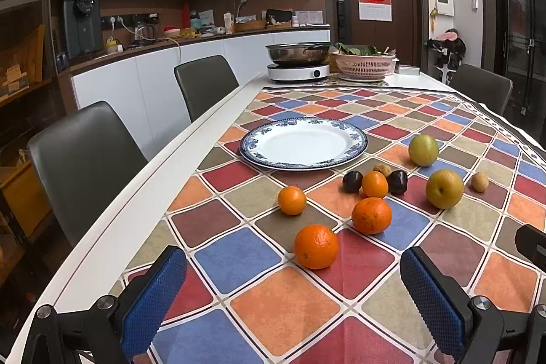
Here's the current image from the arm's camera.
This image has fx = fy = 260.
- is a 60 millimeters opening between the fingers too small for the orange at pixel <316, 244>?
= Nope
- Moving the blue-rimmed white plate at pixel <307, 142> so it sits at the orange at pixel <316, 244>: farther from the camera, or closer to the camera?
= closer
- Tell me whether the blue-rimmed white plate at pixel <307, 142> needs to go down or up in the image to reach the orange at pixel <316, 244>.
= down
